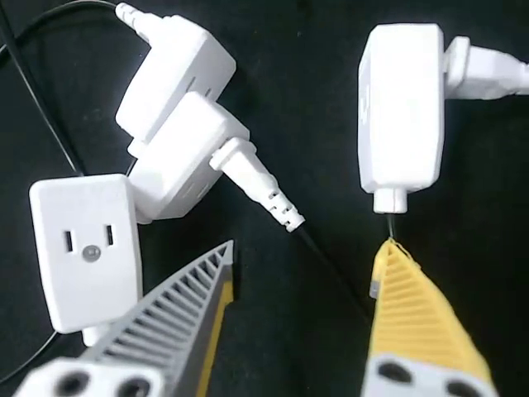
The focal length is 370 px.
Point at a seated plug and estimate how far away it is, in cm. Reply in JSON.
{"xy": [488, 70], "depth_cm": 10.9}
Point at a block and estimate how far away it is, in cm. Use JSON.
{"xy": [88, 248], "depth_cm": 12.0}
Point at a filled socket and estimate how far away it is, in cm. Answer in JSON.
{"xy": [401, 115], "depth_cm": 10.7}
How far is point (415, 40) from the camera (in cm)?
10.8
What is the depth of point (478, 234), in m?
0.124
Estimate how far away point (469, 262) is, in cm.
12.4
